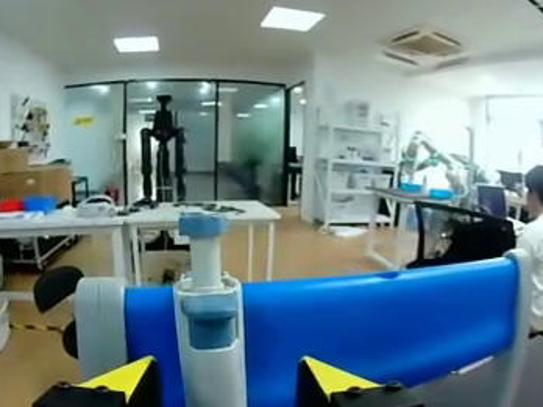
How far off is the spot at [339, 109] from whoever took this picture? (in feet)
15.0
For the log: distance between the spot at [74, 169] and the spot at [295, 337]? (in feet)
19.6
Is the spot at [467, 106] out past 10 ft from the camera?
Yes.
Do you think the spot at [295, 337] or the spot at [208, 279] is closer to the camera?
spot at [208, 279]
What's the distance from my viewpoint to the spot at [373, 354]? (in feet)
0.5
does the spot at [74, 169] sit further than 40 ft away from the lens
No.
